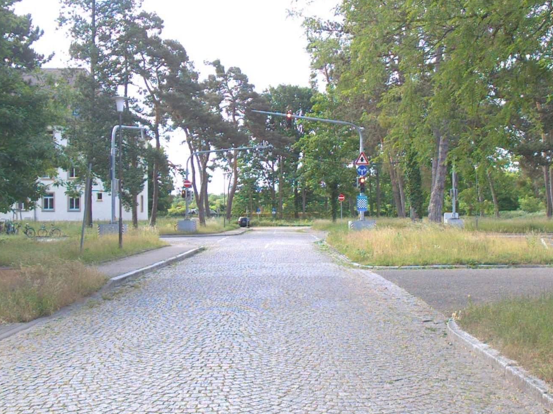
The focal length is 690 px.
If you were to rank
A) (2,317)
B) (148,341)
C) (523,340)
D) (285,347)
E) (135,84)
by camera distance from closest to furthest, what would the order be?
1. (523,340)
2. (285,347)
3. (148,341)
4. (2,317)
5. (135,84)

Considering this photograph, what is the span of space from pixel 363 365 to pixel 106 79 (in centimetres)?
5073

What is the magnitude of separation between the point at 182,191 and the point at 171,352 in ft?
163

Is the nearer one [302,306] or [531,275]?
[302,306]

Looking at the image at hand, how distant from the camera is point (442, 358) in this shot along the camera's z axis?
7.45m

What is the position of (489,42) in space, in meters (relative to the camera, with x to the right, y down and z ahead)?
(2.79, -2.06, 8.96)

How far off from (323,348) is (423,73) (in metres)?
5.41

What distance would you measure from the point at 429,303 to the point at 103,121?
46.8 metres

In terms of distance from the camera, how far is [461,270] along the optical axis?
17.9m

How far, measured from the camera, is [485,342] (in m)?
8.05

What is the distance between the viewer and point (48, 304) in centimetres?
1158

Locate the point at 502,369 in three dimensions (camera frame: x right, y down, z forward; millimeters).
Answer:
(2334, 1605, 7018)

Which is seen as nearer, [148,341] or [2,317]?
[148,341]

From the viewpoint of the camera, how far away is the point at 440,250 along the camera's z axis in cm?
2118

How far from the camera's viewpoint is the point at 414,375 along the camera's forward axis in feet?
21.7

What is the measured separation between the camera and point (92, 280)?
14.1 metres

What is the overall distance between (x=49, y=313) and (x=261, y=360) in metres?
5.57

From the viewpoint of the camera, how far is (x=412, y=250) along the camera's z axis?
20793 mm

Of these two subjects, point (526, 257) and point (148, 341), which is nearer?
point (148, 341)

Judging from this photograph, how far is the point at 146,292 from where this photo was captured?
14065mm

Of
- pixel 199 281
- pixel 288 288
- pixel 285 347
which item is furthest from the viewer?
pixel 199 281

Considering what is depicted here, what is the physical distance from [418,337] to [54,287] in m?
6.77

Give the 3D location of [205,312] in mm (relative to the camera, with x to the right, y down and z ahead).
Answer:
(-1096, 1567, 10675)
